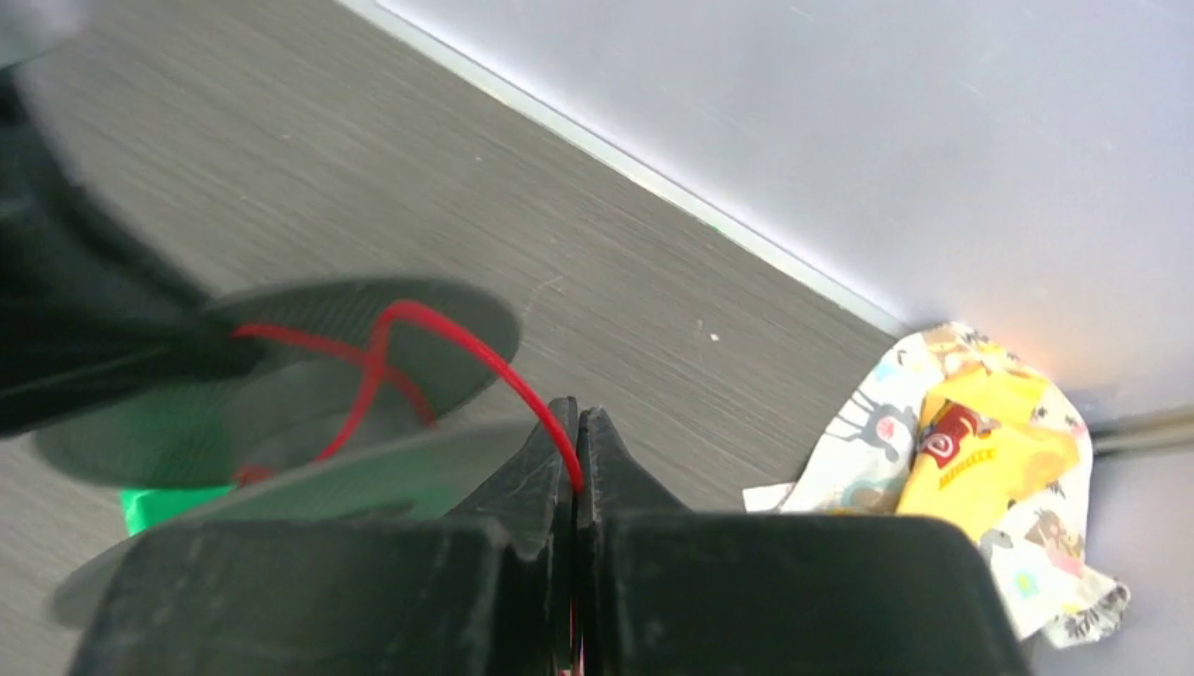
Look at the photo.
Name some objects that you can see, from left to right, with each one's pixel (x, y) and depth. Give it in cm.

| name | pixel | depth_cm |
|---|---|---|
| green plastic object | [142, 509] | 37.2 |
| colorful patterned cloth | [949, 424] | 54.8 |

